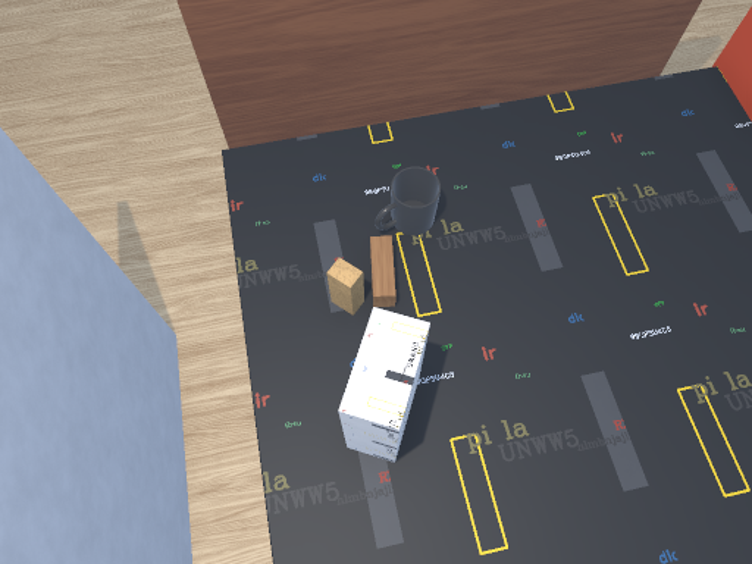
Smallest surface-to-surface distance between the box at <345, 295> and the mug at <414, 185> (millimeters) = 107 millimetres
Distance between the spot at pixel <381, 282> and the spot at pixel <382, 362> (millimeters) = 265 millimetres
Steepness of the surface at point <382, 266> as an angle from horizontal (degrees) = 0°
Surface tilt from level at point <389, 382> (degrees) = 0°
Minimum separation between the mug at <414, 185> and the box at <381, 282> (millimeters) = 16 millimetres
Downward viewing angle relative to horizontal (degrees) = 64°
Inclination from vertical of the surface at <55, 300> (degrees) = 0°
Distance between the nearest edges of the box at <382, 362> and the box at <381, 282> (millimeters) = 97 millimetres
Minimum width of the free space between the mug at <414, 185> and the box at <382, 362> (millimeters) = 224 millimetres
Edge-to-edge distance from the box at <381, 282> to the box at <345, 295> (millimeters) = 14 millimetres
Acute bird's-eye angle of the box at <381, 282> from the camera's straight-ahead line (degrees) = 2°
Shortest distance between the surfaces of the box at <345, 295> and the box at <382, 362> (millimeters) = 89 millimetres
